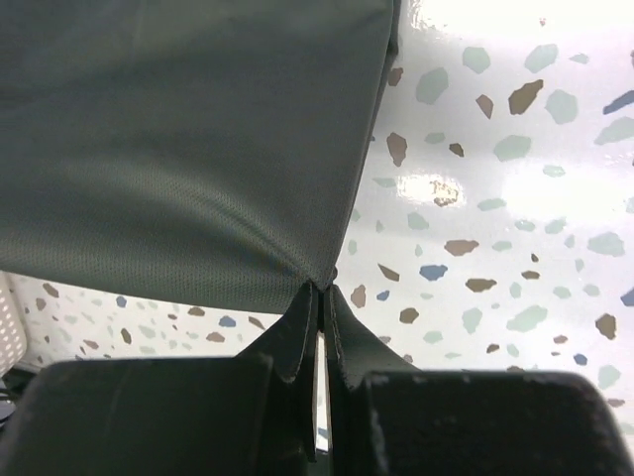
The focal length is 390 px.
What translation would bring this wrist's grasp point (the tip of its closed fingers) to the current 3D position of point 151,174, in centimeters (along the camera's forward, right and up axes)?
(0.4, -6.7, 4.6)

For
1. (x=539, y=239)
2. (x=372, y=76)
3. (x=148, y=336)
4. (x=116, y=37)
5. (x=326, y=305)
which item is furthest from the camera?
(x=148, y=336)

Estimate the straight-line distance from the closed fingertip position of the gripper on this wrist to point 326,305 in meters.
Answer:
0.034

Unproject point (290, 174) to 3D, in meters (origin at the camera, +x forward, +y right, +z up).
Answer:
(0.150, -0.013, 0.027)

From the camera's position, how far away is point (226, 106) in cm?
17.3

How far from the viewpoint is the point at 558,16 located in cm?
19.1

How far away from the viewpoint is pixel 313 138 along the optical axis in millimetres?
161

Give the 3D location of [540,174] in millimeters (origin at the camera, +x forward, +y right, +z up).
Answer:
(224, 125, 41)

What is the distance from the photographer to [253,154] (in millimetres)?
156

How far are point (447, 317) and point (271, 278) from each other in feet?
0.612

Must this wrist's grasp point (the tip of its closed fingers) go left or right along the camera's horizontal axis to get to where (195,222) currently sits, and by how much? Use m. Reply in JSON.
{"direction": "left", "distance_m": 0.047}

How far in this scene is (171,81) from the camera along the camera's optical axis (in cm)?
18.5

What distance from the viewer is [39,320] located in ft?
1.475

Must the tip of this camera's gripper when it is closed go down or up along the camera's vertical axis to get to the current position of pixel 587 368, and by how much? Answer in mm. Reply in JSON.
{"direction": "down", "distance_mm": 68}

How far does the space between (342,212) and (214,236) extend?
0.047 meters

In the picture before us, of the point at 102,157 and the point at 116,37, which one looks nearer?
the point at 102,157

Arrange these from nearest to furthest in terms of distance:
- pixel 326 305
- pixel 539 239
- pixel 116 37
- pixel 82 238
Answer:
pixel 326 305, pixel 82 238, pixel 116 37, pixel 539 239

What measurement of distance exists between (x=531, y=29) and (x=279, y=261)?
0.178 m

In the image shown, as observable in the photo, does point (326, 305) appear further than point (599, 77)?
No

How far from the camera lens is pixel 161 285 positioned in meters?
0.140

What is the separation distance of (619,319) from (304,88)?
0.788 feet

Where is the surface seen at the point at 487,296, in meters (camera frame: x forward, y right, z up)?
(0.266, 0.112, -0.035)

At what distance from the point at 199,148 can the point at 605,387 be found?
0.995 feet

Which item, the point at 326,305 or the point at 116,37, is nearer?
the point at 326,305

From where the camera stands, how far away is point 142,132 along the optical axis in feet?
0.546

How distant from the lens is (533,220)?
0.774 feet

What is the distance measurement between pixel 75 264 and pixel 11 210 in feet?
0.119
